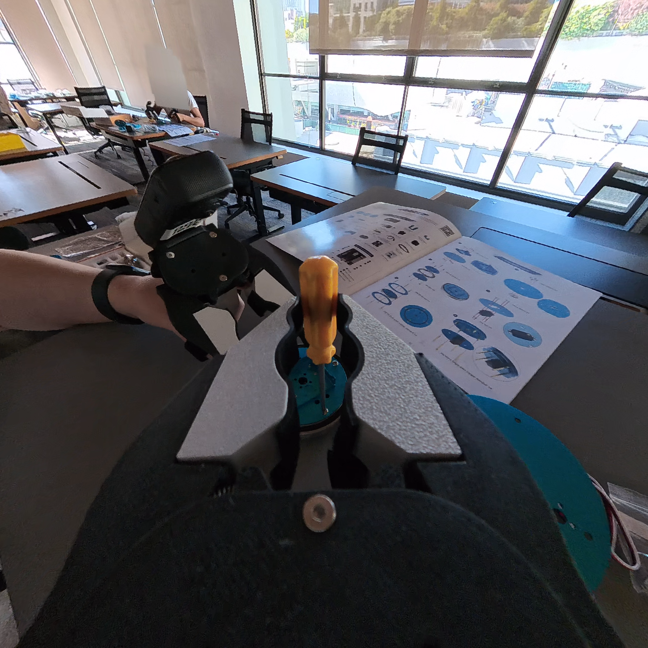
At what distance from the camera does the disc at (308, 385) appear in m?

0.243 m

At what distance from the camera does the spot at pixel (200, 395) appear in m?

0.079 m

At what distance from the camera does the screwdriver at (319, 308) appear in m?

0.131 m

At what distance from the camera does the spot at pixel (614, 526) appear in m?

0.185 m

At what distance from the camera does the spot at pixel (38, 543) appear in m?

0.179 m

